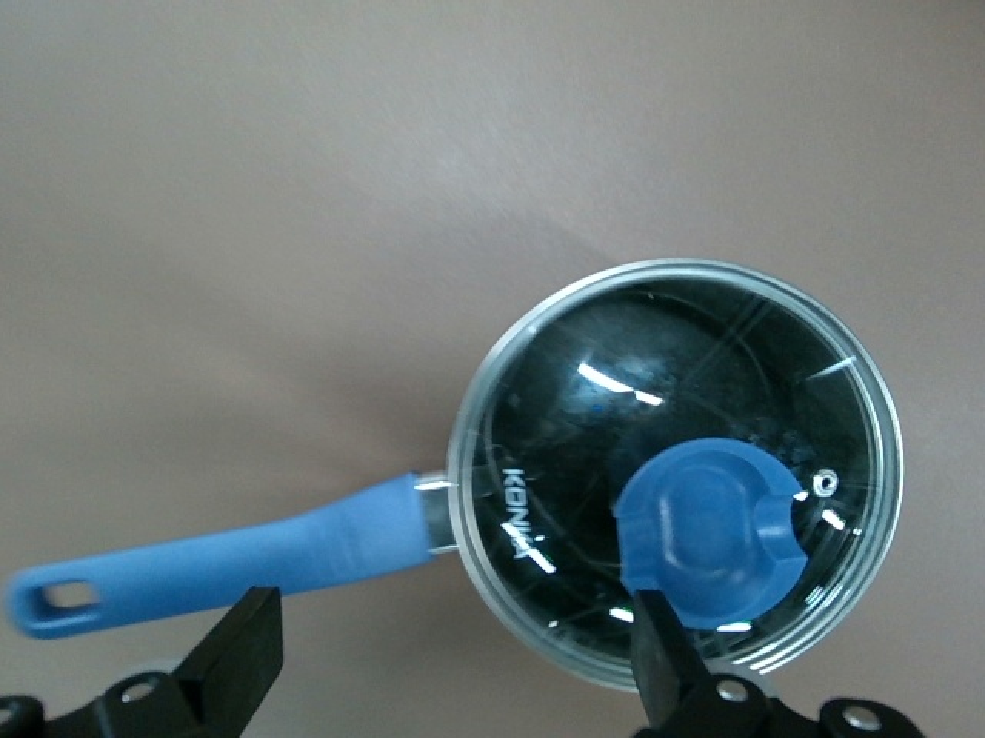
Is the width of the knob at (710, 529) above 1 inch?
yes
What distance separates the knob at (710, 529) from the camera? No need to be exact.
19 centimeters
